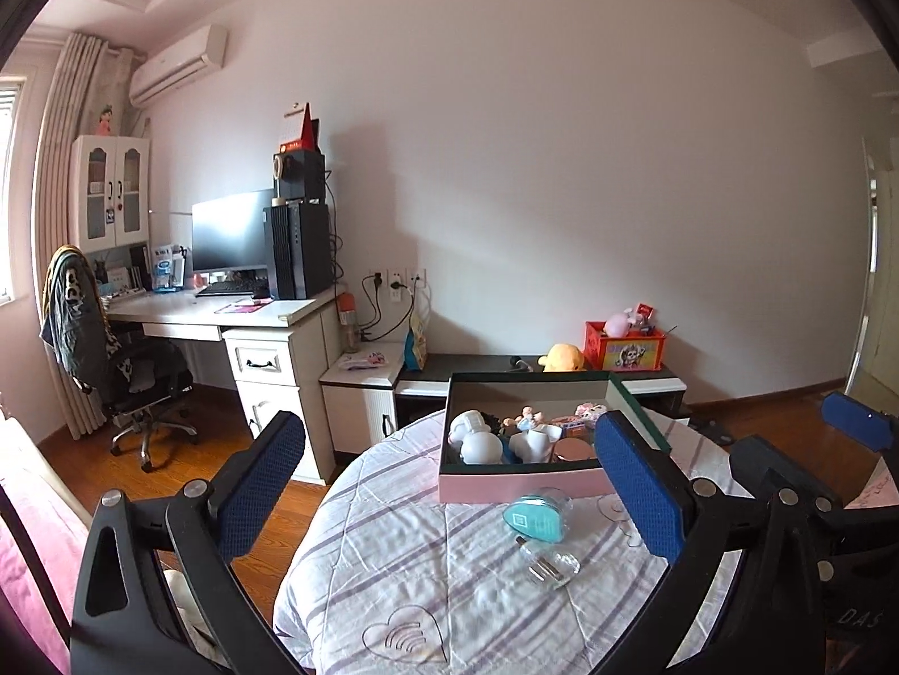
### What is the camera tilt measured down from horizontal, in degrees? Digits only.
21

